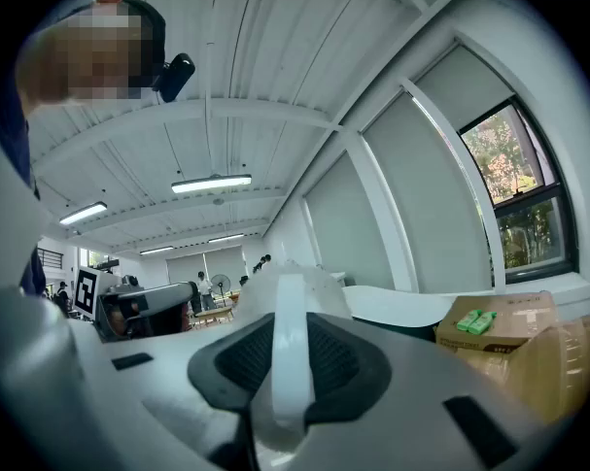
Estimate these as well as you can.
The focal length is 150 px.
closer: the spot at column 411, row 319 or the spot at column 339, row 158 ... The spot at column 411, row 319
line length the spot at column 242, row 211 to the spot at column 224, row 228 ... 0.96 m
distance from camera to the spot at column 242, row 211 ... 3.87 m
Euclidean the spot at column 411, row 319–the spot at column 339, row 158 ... 2.22 m
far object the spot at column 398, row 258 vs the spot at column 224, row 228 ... The spot at column 224, row 228
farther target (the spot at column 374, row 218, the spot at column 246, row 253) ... The spot at column 246, row 253
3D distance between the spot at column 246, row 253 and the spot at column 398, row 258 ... 4.37 m
